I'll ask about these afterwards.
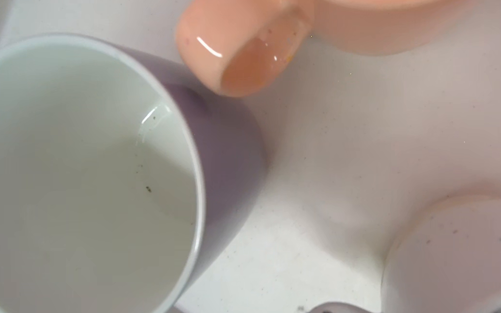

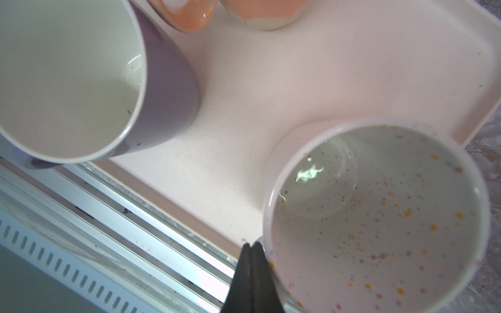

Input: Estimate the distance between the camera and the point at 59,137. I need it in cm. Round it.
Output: 10 centimeters or so.
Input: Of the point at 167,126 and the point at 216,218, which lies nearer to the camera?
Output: That's the point at 167,126.
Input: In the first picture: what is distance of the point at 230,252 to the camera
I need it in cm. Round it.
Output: Its depth is about 19 centimeters.
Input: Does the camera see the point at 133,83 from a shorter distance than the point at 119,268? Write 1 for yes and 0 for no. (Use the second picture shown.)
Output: 1
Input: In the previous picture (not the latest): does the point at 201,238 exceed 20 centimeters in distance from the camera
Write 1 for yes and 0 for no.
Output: 0
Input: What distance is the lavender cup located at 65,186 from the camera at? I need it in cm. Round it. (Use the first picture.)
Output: Roughly 15 centimeters from the viewpoint.
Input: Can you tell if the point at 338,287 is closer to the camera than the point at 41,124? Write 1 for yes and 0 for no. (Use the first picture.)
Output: 0
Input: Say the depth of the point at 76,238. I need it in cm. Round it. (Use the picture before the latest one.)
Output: It's 15 centimeters away.
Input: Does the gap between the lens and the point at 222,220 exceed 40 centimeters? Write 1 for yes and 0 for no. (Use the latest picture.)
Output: 0
